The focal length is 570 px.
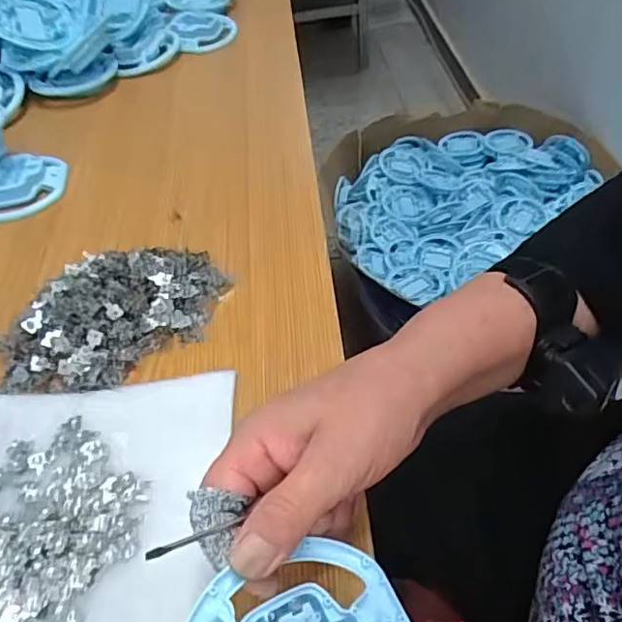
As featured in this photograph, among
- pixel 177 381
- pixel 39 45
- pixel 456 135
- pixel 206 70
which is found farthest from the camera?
pixel 456 135

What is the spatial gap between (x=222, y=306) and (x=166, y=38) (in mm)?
485

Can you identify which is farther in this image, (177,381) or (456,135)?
(456,135)

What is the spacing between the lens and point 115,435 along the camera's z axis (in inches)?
14.47

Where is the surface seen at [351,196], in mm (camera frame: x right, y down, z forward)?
(93, -256, 1307)

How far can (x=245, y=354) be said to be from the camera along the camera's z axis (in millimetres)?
424

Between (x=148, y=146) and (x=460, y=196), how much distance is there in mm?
662

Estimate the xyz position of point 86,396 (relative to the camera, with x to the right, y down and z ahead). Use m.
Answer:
(-0.154, 0.059, 0.395)

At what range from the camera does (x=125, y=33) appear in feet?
2.474

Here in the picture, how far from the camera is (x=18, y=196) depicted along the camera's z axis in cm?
58.3

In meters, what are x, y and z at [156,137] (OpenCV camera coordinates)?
(-0.218, -0.243, 0.832)

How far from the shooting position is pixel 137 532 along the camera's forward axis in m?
0.318

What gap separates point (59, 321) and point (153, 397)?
0.334 ft

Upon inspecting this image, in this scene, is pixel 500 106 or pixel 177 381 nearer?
pixel 177 381

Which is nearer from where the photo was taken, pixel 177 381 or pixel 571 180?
pixel 177 381

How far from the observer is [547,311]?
312 millimetres

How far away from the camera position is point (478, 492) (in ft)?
1.879

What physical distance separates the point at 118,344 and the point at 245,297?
0.337 ft

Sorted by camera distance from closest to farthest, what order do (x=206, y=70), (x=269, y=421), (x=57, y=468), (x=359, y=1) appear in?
(x=269, y=421), (x=57, y=468), (x=206, y=70), (x=359, y=1)

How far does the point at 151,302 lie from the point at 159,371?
5.8 cm

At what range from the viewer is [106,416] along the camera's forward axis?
379mm

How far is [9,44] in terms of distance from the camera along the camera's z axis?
0.700 meters

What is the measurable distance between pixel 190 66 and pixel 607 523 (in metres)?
0.710
